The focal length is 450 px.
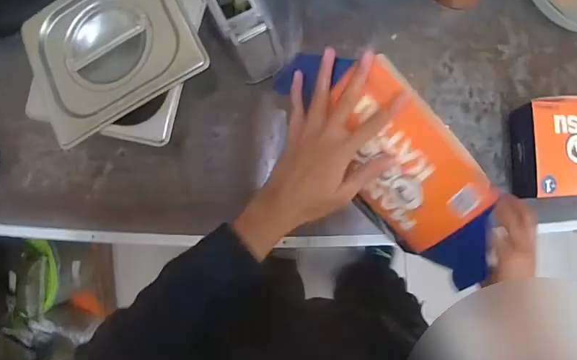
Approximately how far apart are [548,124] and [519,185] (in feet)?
0.27

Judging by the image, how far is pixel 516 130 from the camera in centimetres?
47.9

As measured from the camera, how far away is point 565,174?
43.1 cm

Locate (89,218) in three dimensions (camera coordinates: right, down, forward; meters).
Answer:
(-0.247, 0.051, 0.514)

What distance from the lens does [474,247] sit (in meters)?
0.37

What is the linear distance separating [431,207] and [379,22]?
10.04 inches

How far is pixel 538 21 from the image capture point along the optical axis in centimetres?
51.0

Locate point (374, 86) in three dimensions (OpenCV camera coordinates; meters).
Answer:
(0.074, -0.081, 0.377)

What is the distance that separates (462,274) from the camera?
0.40 m

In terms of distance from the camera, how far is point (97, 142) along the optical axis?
1.689ft

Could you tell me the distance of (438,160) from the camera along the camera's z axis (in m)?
0.36

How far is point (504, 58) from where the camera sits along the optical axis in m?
0.51

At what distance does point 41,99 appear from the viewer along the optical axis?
1.372 ft

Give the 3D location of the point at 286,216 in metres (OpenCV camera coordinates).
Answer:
(-0.002, 0.033, 0.400)
